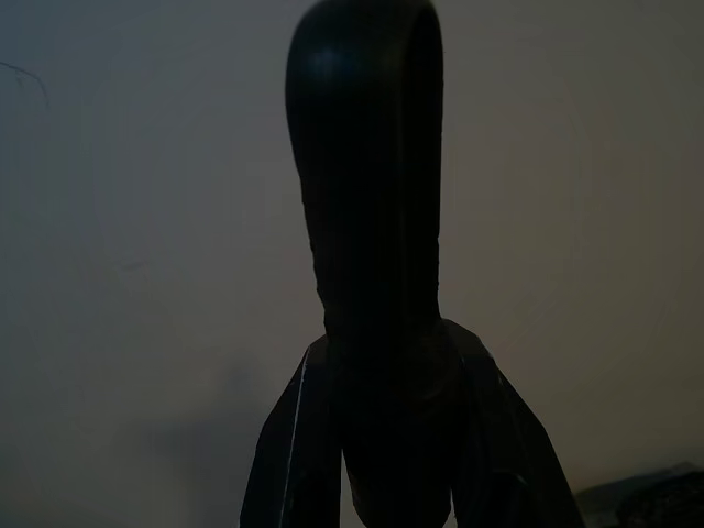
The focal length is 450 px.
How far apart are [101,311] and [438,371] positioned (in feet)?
0.953

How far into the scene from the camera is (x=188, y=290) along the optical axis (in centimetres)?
29.9

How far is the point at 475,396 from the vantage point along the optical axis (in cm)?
7.3

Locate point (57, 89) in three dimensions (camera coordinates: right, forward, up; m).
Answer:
(-0.147, 0.222, 0.084)

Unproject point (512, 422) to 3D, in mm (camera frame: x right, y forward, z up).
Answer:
(25, 69, -25)

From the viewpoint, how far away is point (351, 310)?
0.063 metres

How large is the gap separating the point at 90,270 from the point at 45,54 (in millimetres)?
125

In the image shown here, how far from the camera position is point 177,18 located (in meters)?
0.214

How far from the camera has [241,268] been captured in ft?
0.973

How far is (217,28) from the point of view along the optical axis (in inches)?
8.61

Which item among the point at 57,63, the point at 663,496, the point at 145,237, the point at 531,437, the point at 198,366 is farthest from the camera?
the point at 663,496

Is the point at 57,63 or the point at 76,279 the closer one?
the point at 57,63

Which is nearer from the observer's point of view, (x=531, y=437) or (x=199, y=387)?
(x=531, y=437)

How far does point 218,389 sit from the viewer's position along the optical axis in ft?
1.148

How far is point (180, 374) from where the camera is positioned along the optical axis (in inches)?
13.25

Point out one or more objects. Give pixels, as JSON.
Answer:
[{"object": "dark looped handle", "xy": [370, 220]}]

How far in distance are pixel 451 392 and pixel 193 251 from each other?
24.4cm

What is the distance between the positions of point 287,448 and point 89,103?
9.10 inches
